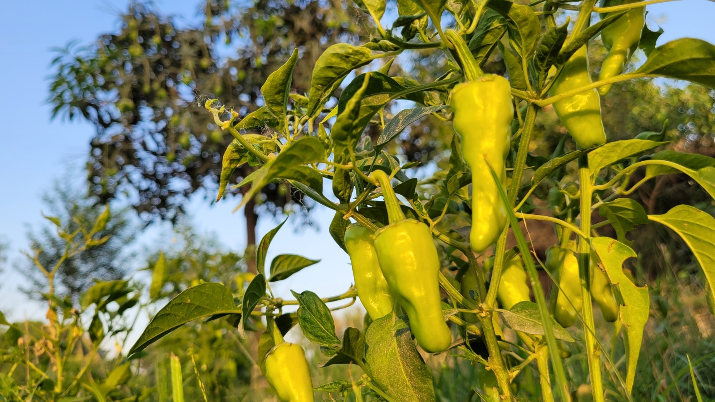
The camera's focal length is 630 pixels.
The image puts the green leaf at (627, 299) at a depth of 39cm.
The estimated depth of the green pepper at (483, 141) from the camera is 34cm.
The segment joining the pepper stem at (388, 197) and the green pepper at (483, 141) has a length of 6cm.
